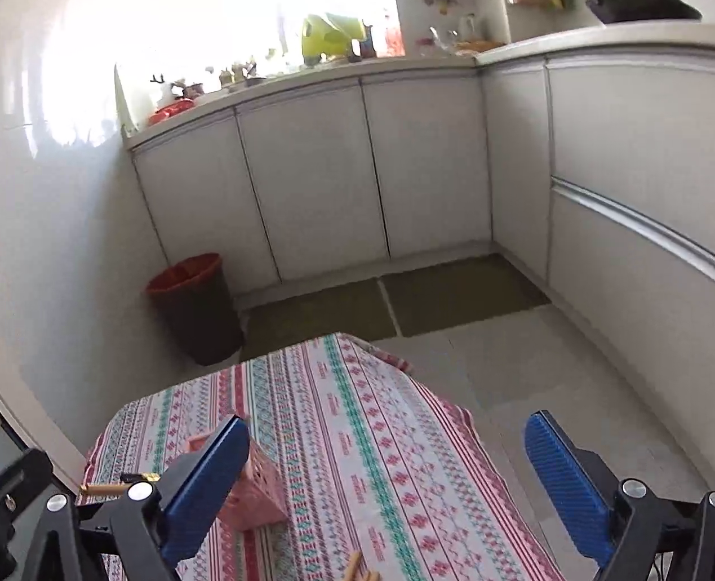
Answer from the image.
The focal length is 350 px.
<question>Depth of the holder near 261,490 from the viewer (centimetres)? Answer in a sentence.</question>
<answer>Relative to the camera, the holder near 261,490 sits at a depth of 28.2 cm.</answer>
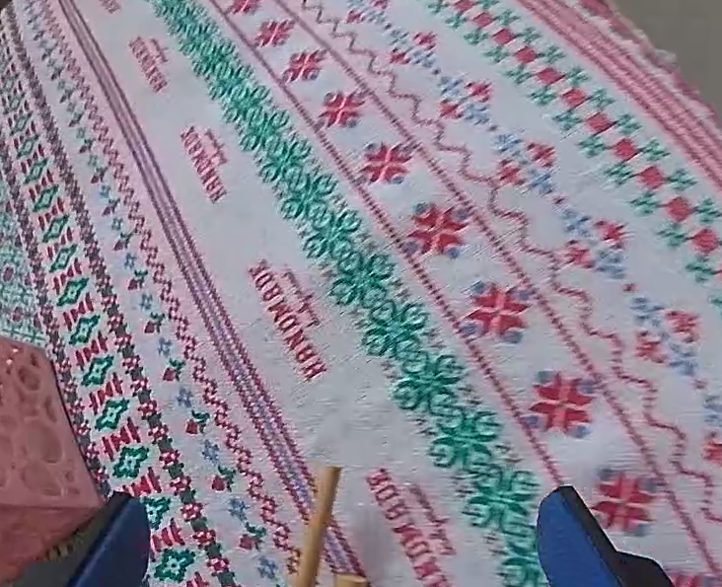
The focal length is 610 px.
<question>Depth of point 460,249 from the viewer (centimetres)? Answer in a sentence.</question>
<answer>Relative to the camera, point 460,249 sits at a depth of 16.4 cm.</answer>
